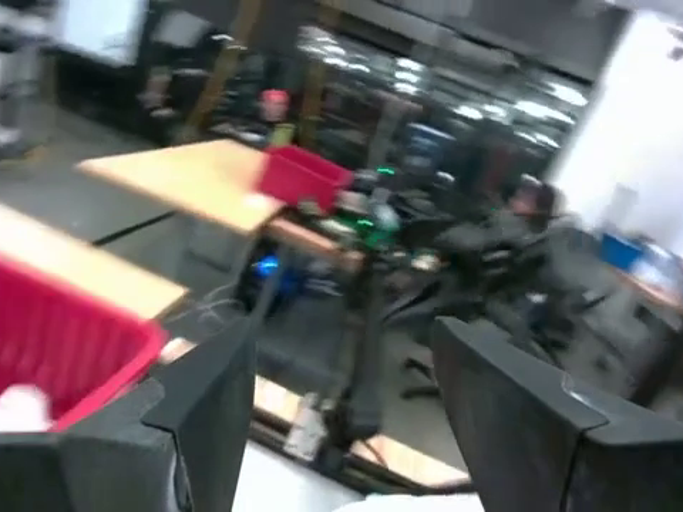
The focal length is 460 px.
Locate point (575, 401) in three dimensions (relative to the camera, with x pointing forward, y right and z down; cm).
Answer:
(6.9, 3.3, 2.1)

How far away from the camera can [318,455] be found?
82.3 cm

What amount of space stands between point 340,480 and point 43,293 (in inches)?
22.82

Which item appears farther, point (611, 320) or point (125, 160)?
point (611, 320)

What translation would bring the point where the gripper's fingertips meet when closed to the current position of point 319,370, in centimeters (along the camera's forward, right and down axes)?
(253.4, -13.3, 63.9)

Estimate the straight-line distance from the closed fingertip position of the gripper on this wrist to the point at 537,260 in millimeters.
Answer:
485

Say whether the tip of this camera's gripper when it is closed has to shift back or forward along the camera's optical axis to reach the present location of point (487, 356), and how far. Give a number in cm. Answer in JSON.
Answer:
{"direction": "back", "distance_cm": 2.5}

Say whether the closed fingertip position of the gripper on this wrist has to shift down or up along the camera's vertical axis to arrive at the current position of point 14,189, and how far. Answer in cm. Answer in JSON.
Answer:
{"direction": "up", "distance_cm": 49.9}

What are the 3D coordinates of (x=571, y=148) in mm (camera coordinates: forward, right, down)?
(4605, 2185, -1027)

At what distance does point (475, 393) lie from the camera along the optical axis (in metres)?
0.09

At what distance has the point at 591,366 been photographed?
13.143 ft

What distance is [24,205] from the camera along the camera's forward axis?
2.98 m

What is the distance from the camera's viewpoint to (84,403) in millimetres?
469

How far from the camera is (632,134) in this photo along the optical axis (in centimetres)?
432.9

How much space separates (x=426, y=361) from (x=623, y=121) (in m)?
3.01

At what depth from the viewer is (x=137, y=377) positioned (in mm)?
548

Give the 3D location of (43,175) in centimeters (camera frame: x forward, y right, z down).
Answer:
(351.1, -240.8, -65.1)

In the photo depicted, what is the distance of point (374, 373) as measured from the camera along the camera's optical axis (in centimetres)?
80.4

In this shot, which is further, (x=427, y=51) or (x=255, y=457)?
(x=427, y=51)

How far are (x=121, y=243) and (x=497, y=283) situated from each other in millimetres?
3070

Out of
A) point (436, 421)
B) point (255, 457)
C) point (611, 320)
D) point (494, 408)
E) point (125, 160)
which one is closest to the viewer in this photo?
point (494, 408)

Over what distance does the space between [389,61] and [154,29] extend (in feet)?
7.76

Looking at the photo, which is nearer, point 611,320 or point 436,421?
point 436,421

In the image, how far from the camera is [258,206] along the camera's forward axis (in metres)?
2.10

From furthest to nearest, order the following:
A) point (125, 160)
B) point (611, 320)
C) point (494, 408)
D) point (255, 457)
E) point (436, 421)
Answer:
point (611, 320), point (436, 421), point (125, 160), point (255, 457), point (494, 408)

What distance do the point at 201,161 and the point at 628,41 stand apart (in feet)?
13.44

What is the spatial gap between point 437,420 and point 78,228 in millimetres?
2643
